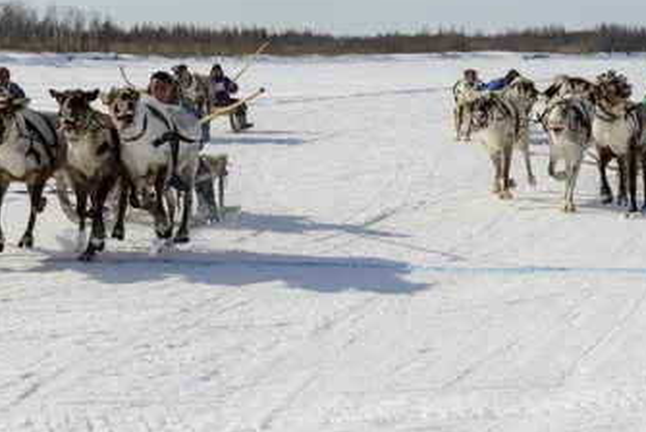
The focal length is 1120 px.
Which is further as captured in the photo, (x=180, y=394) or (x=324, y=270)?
(x=324, y=270)

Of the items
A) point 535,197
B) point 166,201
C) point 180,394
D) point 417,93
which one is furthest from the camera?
point 417,93

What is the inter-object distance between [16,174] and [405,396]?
16.8 ft

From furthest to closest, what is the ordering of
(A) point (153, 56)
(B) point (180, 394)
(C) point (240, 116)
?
(A) point (153, 56)
(C) point (240, 116)
(B) point (180, 394)

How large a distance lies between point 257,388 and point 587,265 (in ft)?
13.9

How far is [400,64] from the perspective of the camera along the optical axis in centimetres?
7272

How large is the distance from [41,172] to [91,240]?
808 mm

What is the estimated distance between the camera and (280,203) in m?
13.4

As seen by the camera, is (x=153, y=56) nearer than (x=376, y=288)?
No

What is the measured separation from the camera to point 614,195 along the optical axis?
44.9 feet

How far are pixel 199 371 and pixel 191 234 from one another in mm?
4760

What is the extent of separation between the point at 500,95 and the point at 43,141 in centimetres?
583

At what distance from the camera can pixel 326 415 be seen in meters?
5.63

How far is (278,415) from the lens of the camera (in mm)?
5636

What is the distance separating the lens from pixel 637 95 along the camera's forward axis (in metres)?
37.0

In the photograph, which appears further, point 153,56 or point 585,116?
point 153,56

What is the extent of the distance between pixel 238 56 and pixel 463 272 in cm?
6489

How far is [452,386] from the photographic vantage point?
19.9ft

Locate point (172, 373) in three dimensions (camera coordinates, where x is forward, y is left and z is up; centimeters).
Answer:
(634, 84, -88)

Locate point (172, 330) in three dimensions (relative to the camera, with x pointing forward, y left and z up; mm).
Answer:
(7274, 968, -737)

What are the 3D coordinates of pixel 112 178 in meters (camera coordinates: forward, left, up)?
(9.58, 1.79, 0.32)

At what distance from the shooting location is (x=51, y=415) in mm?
5623

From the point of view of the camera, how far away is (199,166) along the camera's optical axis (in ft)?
37.3
